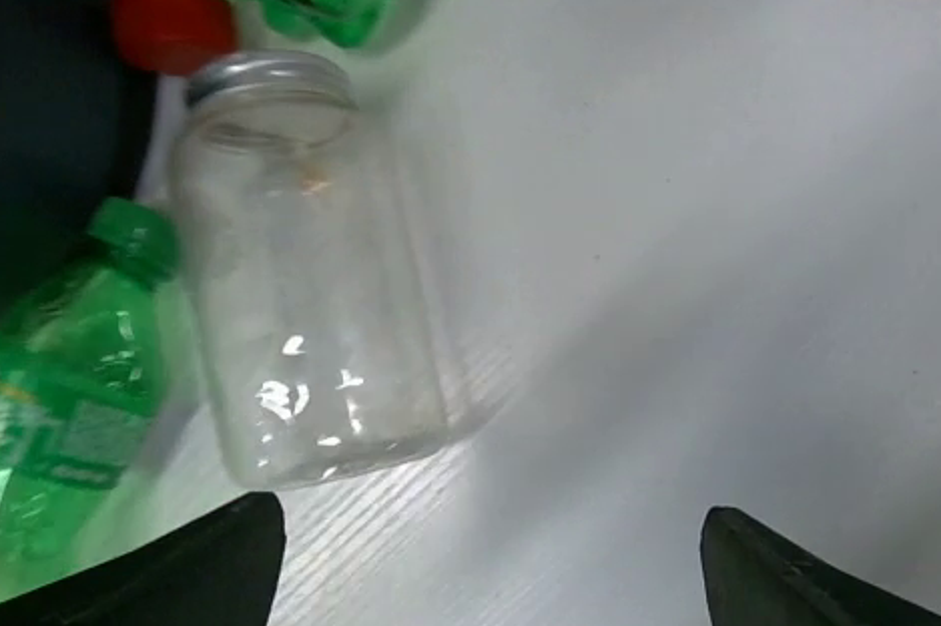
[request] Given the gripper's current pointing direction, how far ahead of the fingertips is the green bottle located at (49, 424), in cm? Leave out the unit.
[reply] 7.4
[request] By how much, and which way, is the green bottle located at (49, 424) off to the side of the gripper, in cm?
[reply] 14.2 to the left
